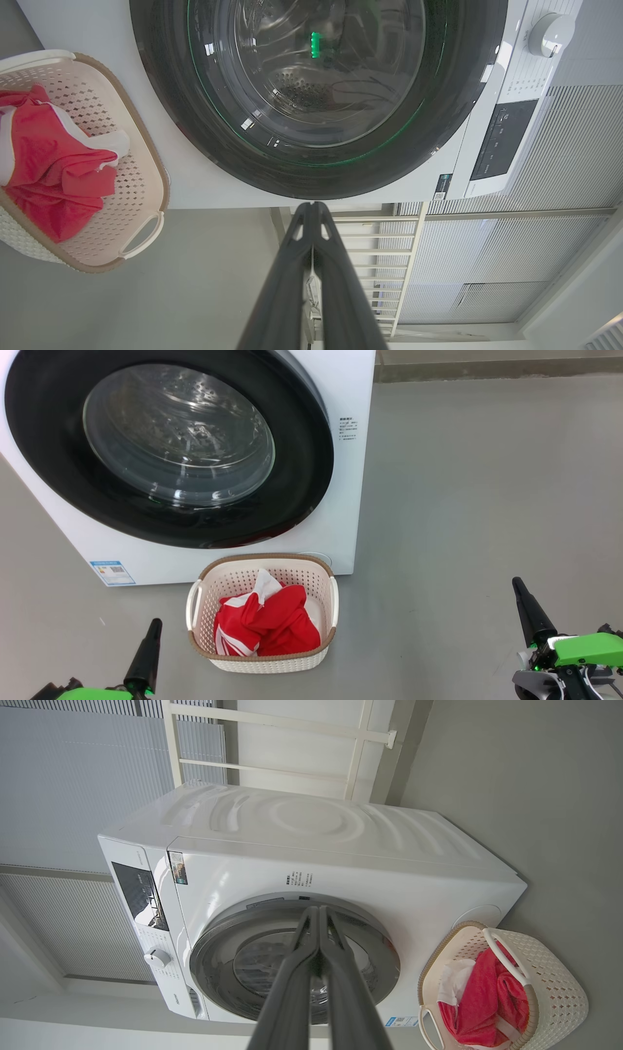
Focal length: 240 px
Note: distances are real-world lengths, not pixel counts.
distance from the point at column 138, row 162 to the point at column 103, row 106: 12.0 cm
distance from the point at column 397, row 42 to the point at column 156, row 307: 87.6 cm
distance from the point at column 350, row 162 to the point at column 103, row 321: 64.3 cm
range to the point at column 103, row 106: 39.2 cm
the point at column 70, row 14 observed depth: 36.6 cm
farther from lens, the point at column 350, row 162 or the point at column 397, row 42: the point at column 350, row 162
